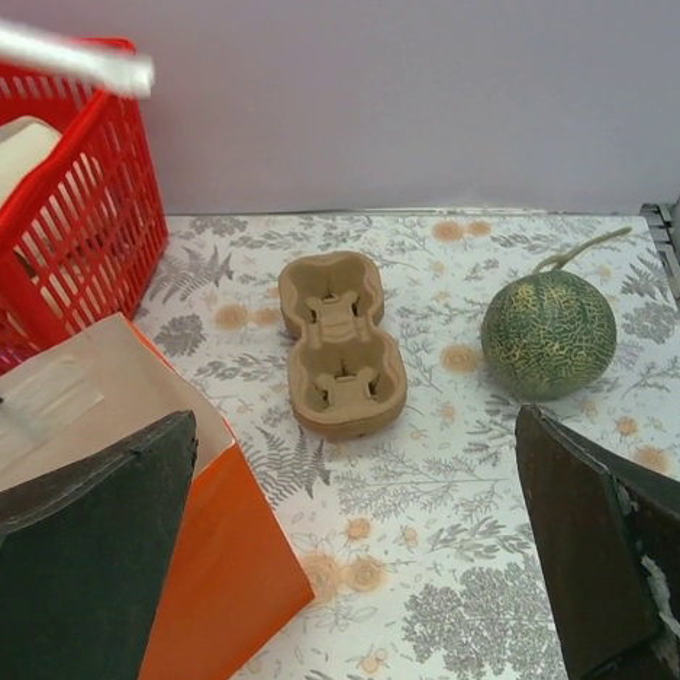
> What is the remaining forward travel for the fingers to reach the green melon near 548,324 in centimeters?
24.8 centimetres
> Which way to the green melon near 548,324 from the tool tip, left or right?
right
